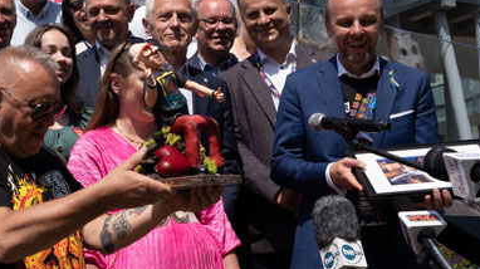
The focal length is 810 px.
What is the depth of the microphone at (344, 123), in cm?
242.4
